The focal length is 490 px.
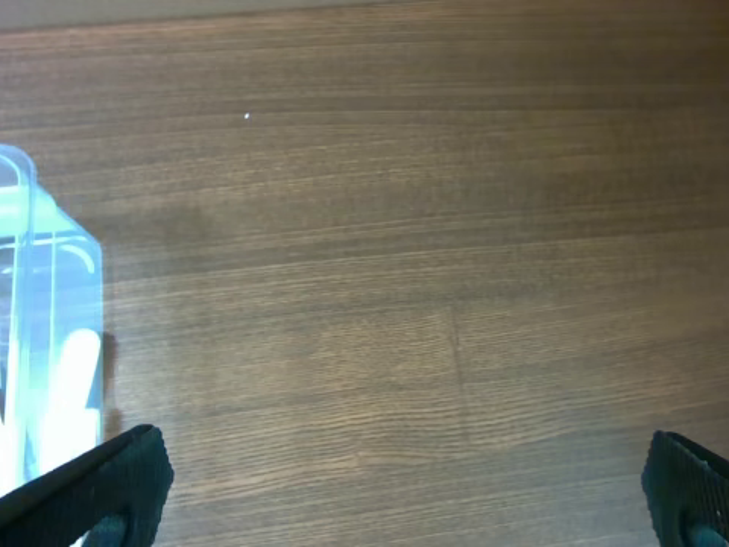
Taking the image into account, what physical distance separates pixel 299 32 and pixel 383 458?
1.165ft

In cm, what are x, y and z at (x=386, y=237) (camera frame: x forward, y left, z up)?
(37.1, -1.7, 2.7)

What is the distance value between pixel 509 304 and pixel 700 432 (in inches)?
6.29

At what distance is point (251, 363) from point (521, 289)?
0.200 m

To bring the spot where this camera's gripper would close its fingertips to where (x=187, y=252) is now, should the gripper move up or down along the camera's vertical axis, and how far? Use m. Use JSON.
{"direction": "up", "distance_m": 0.049}

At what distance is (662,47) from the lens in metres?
0.437

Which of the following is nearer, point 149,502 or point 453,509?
point 149,502

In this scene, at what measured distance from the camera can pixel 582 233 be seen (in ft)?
1.225

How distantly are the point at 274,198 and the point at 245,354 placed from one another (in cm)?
11.9

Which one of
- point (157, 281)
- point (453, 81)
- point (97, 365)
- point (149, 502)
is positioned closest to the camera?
point (149, 502)

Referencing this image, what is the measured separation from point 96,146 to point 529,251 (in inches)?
13.45

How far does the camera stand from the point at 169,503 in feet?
1.026

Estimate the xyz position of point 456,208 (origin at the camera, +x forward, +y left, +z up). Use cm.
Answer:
(37.9, -7.2, 5.0)

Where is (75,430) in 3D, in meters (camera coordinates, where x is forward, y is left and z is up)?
(0.313, 0.175, -0.096)

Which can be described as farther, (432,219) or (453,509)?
(432,219)

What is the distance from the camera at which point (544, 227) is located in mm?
375

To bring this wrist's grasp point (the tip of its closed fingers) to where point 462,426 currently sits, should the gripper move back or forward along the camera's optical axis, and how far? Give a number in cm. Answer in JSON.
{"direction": "forward", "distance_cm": 23.3}

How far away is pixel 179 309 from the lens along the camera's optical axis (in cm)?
35.3

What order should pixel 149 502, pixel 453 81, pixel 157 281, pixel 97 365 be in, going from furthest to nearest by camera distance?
pixel 453 81 → pixel 157 281 → pixel 97 365 → pixel 149 502

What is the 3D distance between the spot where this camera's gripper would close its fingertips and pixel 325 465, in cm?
24.4

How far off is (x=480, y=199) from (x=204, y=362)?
0.235m

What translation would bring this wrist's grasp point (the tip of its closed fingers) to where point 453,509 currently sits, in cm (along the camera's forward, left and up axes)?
(21.6, -4.9, -11.7)

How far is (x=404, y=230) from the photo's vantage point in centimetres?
37.3

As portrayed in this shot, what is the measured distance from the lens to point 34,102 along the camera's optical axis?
40.6cm

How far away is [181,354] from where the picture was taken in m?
0.342

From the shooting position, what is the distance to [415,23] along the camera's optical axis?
1.440ft
